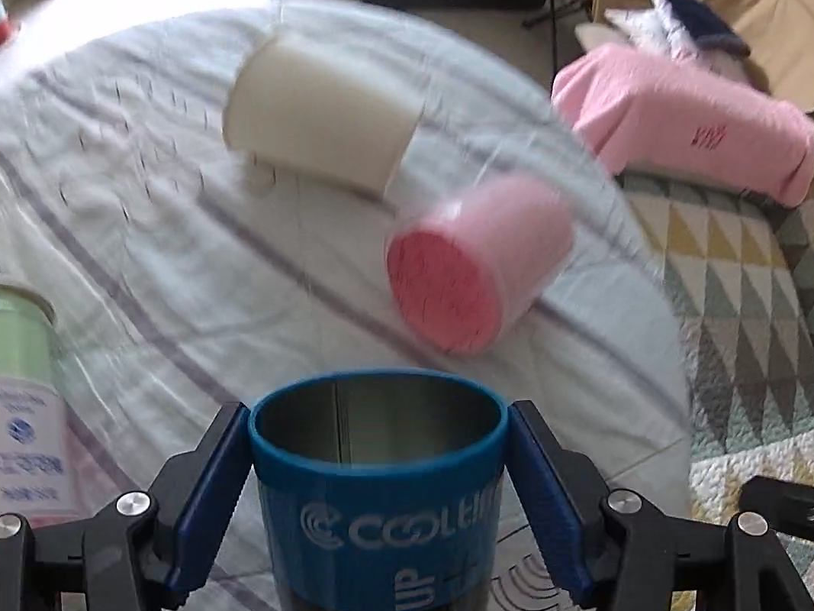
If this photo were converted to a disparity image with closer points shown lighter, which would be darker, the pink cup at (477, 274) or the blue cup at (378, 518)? the pink cup
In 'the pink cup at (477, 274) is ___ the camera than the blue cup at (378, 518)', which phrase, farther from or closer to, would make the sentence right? farther from
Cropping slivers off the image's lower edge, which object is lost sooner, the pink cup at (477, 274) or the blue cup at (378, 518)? the blue cup
